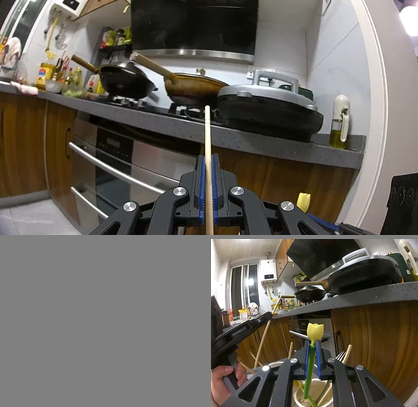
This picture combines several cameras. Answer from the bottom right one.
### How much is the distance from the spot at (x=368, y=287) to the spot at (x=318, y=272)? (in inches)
About 40.6 inches apart.

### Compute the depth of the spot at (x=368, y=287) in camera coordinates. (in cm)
21.4 centimeters, roughly.

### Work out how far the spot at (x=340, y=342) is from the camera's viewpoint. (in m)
The depth is 0.387 meters.

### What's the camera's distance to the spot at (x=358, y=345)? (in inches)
12.0 inches.

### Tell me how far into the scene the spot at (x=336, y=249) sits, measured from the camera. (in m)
Somewhere near 0.662 meters.

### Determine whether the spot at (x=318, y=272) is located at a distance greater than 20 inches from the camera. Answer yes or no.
yes

